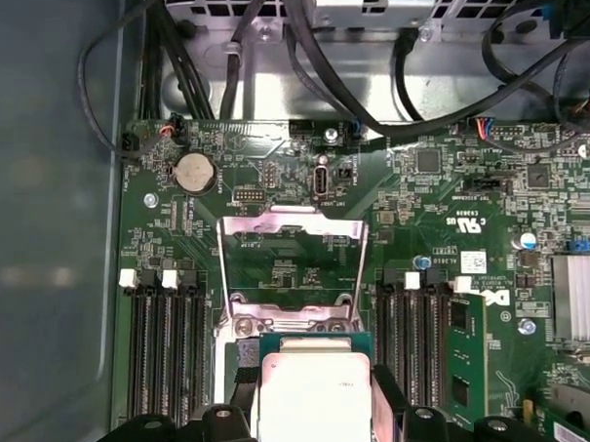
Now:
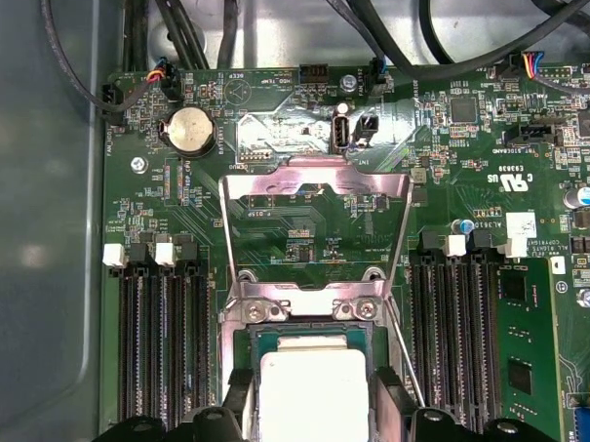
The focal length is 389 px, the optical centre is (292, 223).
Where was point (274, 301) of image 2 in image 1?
[260, 319]
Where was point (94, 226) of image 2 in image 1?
[111, 251]
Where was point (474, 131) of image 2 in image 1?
[437, 179]
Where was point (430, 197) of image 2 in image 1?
[396, 236]
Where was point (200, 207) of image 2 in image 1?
[201, 238]
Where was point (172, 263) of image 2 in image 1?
[175, 287]
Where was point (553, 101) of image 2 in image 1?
[506, 156]
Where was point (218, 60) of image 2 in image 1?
[221, 109]
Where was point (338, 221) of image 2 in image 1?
[317, 254]
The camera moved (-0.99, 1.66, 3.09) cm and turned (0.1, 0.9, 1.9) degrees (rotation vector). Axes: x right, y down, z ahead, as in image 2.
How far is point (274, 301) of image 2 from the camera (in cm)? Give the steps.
Same point in image 1: (260, 319)
Lens distortion: small
With the camera's turn undone = (260, 319) rotated by (-0.1, -0.9, -1.9) degrees = (257, 321)
Shift in y = 321 − 301 = 20 px
Pixels from centre = 321 − 223 = 98 px
Depth = (focal length × move down − pixels from centre × move ahead) / shift = (389 × 1.66 − 98 × 3.09) / 20 = (645.74 − 302.82) / 20 = 342.92 / 20 = 17.1 cm
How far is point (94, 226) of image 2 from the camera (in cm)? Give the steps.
Same point in image 1: (111, 251)
Lens distortion: small
With the camera's turn undone = (111, 251) rotated by (-0.1, -0.9, -1.9) degrees = (105, 258)
Shift in y = 258 − 226 = 32 px
Pixels from centre = 258 − 223 = 35 px
Depth = (focal length × move down − pixels from centre × move ahead) / shift = (389 × 1.66 − 35 × 3.09) / 32 = (645.74 − 108.15) / 32 = 537.59 / 32 = 16.8 cm
